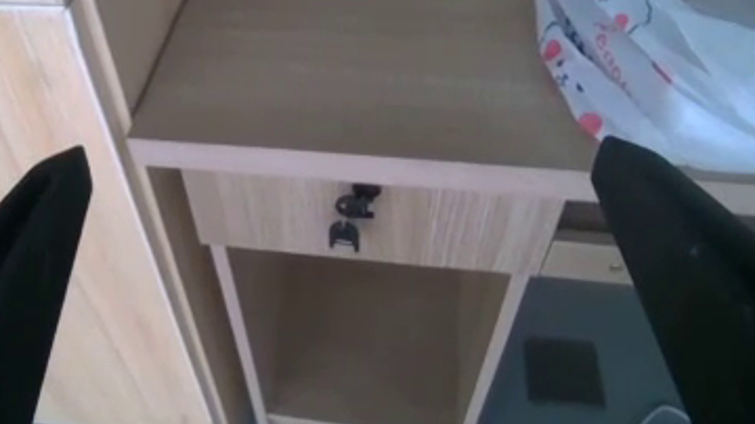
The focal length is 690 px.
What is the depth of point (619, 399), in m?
0.94
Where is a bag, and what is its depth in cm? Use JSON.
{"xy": [732, 28], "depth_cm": 33.7}
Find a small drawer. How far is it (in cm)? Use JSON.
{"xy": [435, 227], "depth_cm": 49.2}
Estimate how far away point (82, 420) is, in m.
0.89
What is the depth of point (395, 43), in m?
0.50
